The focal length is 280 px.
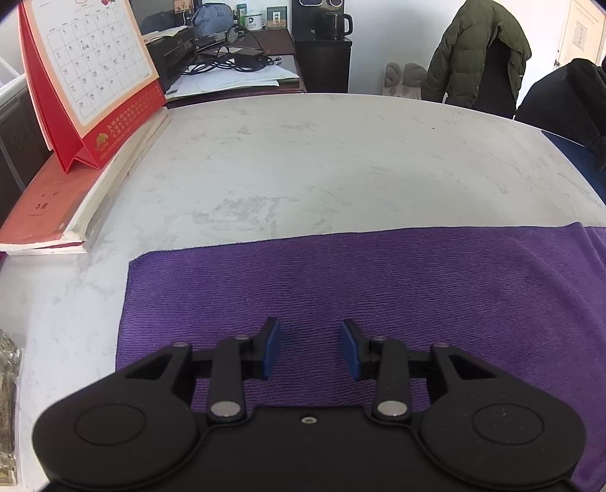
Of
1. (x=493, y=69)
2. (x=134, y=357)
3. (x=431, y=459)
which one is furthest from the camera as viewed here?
(x=493, y=69)

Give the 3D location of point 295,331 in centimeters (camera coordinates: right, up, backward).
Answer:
(-0.9, -4.5, -17.4)

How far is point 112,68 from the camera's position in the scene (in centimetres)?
21.9

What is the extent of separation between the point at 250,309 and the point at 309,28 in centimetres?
177.9

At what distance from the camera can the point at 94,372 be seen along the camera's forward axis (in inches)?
5.93

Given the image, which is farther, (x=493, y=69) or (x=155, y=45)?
(x=493, y=69)

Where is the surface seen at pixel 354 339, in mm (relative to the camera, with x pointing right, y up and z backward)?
(18, -32, -111)

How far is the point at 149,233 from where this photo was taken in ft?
0.747

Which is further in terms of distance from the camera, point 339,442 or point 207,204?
point 207,204

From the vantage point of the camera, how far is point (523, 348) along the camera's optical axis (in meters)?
0.161

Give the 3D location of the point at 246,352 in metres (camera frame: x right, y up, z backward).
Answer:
(-0.023, -0.034, -0.099)

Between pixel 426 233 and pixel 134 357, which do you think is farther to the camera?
pixel 426 233

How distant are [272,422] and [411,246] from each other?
19.0cm

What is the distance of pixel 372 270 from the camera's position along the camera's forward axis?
202mm

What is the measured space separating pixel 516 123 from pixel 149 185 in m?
0.652

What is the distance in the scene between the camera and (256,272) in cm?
20.0

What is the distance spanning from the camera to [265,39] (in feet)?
2.988

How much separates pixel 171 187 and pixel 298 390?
0.766ft

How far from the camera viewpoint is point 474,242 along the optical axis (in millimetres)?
221

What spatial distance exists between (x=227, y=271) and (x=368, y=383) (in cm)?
12.3

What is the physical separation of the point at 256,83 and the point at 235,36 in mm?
847

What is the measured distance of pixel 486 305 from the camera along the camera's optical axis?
184 millimetres

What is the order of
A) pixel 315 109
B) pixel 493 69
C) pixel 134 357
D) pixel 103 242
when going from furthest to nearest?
pixel 493 69 > pixel 315 109 > pixel 103 242 > pixel 134 357
